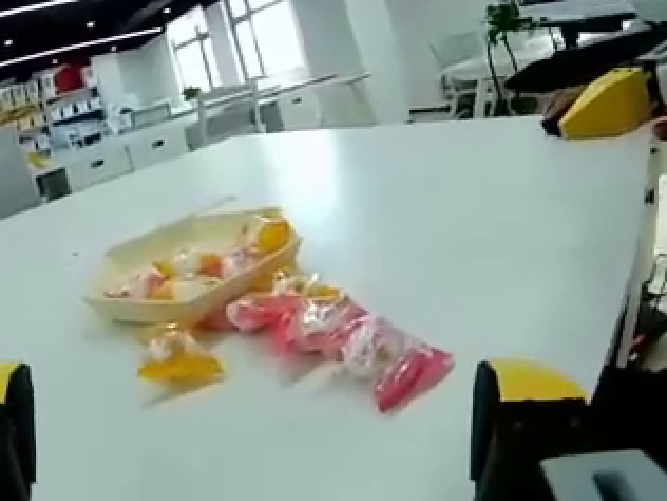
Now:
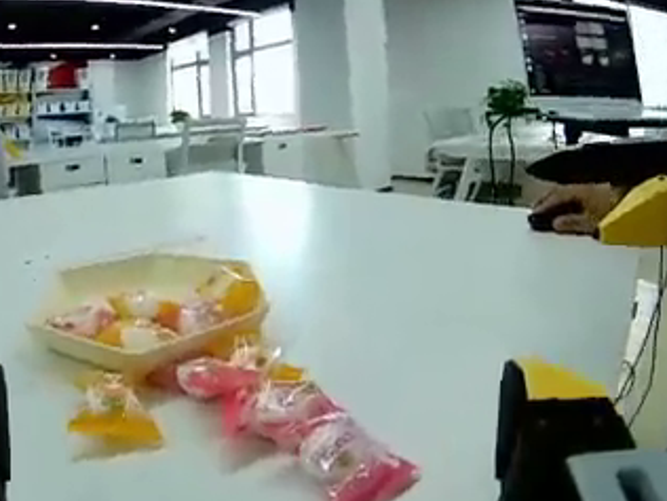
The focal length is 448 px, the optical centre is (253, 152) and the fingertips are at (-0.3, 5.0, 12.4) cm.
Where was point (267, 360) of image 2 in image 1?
[305, 285]
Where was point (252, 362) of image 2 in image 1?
[291, 289]
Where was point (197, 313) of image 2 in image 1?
[236, 259]
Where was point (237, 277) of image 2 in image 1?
[267, 221]
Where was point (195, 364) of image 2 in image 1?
[241, 300]
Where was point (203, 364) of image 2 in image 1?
[249, 299]
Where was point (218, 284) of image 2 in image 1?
[251, 230]
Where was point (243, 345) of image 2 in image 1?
[282, 277]
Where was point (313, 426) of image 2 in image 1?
[351, 329]
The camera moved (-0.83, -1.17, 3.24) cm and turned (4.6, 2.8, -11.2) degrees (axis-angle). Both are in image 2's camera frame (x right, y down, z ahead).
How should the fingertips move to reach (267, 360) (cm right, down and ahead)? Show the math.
Match in image 1: (305, 285)
Lens distortion: too large to triangulate
Depth by eye ≈ 27.0 cm
Right of the camera ≈ 0.9 cm
Down from the camera ≈ 13.6 cm
From the fingertips = (right, down, depth) - fingertips = (0.9, 13.6, 27.0) - (-0.3, 5.0, 12.4) = (1.2, 8.6, 14.6) cm
Between the fingers? no
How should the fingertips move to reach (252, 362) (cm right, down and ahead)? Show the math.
Match in image 1: (291, 289)
Lens distortion: too large to triangulate
Depth by eye ≈ 27.0 cm
Right of the camera ≈ -0.1 cm
Down from the camera ≈ 13.7 cm
From the fingertips = (right, down, depth) - fingertips = (-0.1, 13.7, 27.0) - (-0.3, 5.0, 12.4) = (0.2, 8.7, 14.6) cm
Between the fingers? no
